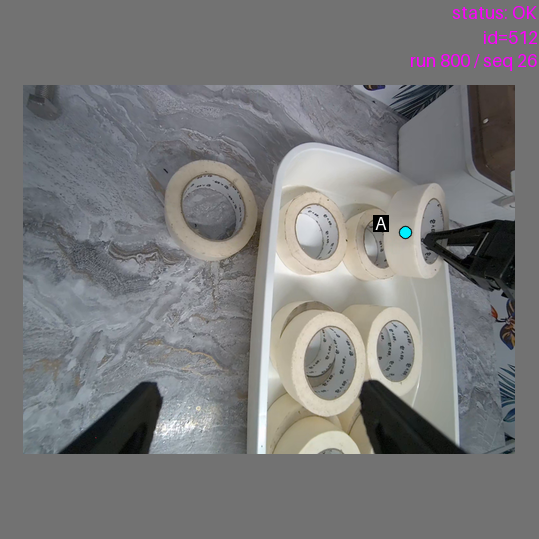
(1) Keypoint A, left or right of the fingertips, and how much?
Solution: Right 7.7 in
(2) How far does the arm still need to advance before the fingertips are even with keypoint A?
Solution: 8.9 in
